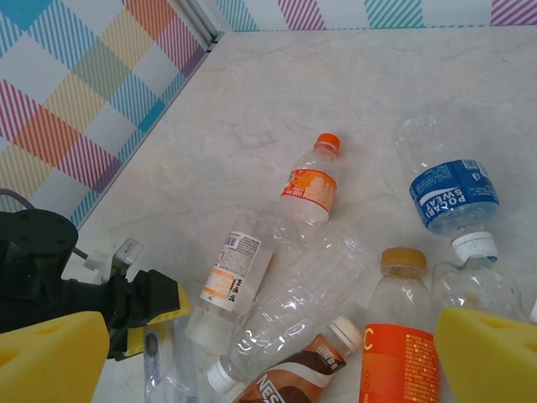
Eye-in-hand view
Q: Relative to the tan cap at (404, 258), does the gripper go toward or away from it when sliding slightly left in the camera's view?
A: away from
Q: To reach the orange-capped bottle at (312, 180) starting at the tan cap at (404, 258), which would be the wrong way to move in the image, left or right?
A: right
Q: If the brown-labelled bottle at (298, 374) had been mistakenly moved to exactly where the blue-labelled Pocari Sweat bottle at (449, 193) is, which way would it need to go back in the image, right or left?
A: left
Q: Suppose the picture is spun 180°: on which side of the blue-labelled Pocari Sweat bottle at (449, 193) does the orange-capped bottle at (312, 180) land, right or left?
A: right
